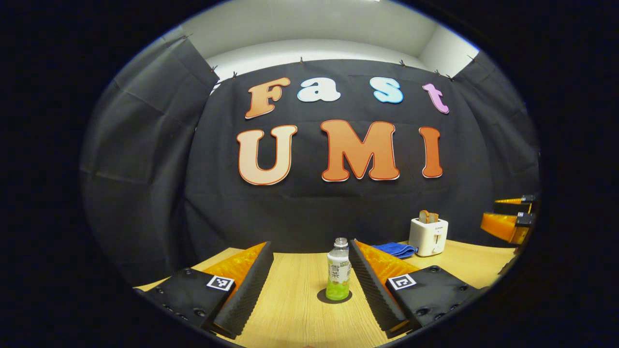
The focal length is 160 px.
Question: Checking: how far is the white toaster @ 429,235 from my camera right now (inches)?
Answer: It's about 16.3 inches away.

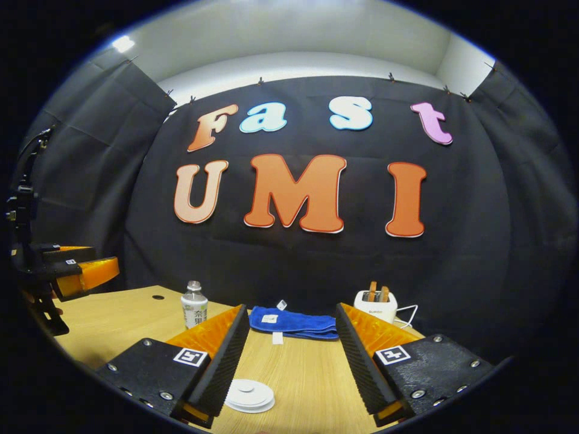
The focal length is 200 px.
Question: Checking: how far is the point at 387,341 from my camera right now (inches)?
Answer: It's about 3.0 inches away.

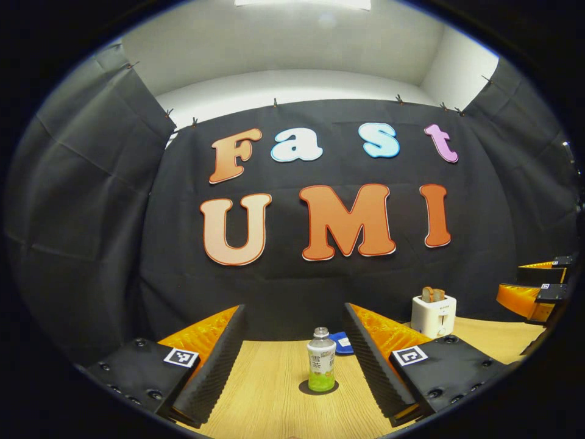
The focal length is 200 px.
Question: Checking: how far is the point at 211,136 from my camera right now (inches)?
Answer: It's about 41.2 inches away.

